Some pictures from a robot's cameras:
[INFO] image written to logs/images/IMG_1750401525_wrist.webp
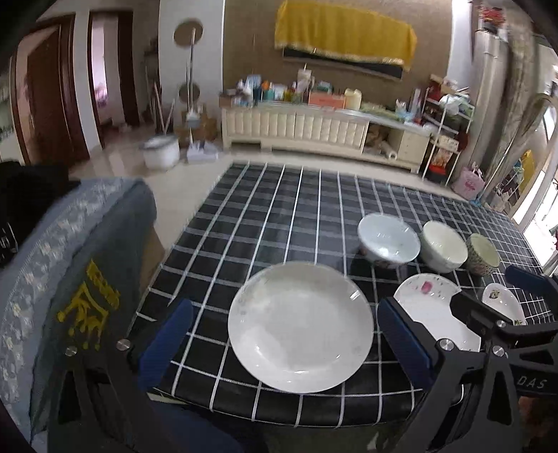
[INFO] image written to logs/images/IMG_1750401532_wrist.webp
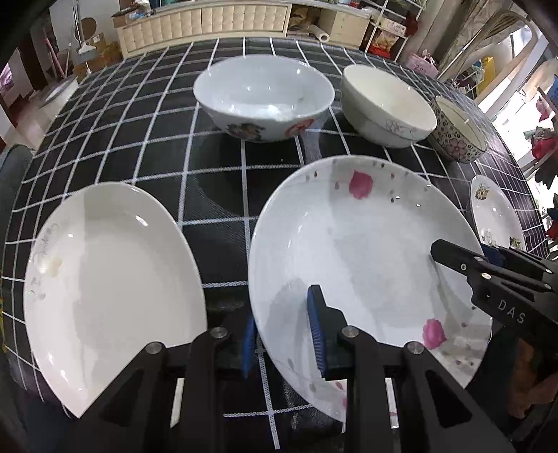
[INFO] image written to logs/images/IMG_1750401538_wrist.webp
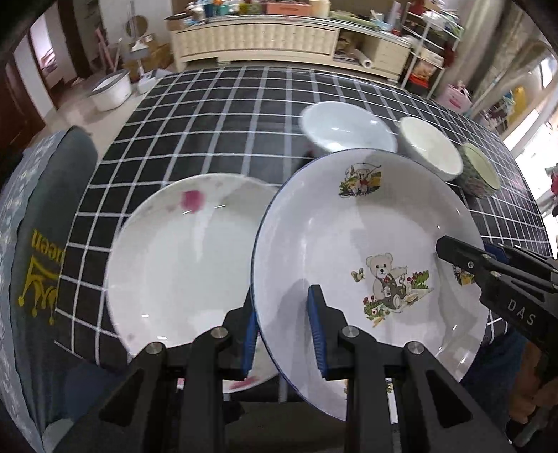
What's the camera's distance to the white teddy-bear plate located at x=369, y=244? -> That's 0.4 feet.
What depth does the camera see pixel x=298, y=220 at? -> Somewhere near 0.4 feet.
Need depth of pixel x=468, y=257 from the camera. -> I'd estimate 0.3 feet.
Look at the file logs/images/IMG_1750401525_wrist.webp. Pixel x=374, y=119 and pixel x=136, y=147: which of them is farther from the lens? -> It would be pixel x=136, y=147.
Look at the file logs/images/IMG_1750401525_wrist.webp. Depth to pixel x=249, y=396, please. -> Approximately 0.6 feet.
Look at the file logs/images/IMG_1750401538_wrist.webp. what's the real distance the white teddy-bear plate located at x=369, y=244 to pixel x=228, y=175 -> I'd say 0.4 feet.
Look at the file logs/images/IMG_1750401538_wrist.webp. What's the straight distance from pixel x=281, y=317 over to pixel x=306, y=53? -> Straight line: 5.4 feet.
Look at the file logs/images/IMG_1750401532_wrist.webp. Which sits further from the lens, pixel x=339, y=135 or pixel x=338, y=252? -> Pixel x=339, y=135 is the farther one.
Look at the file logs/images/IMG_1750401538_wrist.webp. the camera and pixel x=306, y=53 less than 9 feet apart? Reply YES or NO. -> YES.
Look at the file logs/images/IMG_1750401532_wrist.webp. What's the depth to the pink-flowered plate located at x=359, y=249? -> Maybe 0.5 feet.
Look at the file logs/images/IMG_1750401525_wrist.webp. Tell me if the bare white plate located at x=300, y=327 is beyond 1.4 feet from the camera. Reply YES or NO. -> NO.
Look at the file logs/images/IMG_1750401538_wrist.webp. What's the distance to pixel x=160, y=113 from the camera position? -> Somewhere near 1.0 feet.
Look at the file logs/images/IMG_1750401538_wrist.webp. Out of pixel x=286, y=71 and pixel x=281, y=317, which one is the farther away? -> The farther one is pixel x=286, y=71.
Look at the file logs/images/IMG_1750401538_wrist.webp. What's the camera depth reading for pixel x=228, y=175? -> Somewhere near 0.6 feet.
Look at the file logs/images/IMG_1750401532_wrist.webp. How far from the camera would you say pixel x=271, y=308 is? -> Its depth is about 0.3 feet.
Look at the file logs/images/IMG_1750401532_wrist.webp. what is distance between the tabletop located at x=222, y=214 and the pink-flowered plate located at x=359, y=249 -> Just about 0.3 feet.
